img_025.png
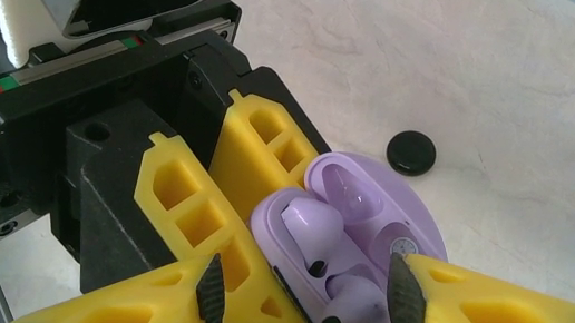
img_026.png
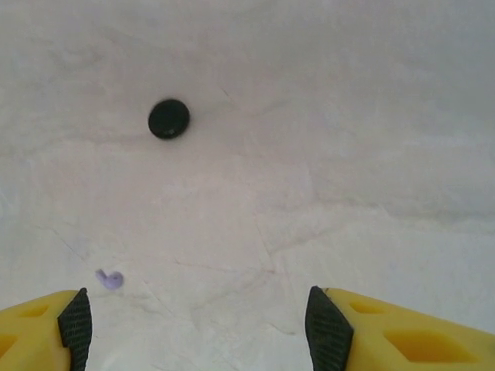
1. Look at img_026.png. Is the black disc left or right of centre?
left
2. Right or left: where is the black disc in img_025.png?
right
